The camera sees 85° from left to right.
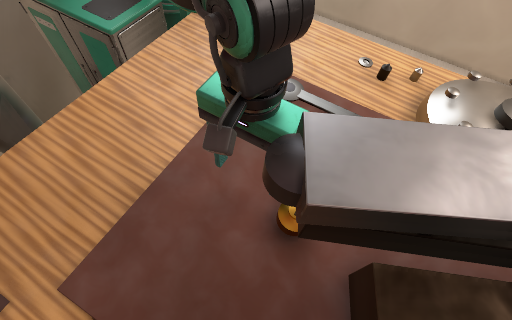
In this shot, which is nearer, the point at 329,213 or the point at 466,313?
the point at 329,213

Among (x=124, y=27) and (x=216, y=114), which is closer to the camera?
(x=216, y=114)

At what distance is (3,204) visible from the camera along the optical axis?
0.445 meters

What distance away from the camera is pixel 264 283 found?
0.405 metres

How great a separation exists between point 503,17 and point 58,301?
241.3 cm

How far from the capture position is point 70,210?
17.59 inches

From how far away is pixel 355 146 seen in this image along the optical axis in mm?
227

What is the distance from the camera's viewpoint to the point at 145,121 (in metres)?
0.553

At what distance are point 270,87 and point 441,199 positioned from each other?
171 millimetres

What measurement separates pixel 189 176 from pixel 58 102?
1288mm

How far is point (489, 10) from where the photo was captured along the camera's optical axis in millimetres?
1673

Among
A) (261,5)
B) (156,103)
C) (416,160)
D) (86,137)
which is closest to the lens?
(261,5)

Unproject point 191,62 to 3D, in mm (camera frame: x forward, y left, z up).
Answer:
(655, 152, 230)

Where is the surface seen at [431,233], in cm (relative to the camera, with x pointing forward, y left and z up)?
(23.0, -14.6, -6.1)

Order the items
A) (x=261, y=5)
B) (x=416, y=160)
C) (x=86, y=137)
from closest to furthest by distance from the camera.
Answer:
(x=261, y=5), (x=416, y=160), (x=86, y=137)

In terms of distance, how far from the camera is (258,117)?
294 millimetres

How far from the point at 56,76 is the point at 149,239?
1293 mm

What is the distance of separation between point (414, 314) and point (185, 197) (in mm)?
355

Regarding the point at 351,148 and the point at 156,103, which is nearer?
the point at 351,148

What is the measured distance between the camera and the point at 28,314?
0.368 m

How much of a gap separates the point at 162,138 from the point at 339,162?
0.402 meters

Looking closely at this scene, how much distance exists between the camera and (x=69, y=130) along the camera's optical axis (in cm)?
52.9

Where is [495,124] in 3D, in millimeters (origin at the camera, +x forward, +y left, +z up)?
(527, -455, 67)
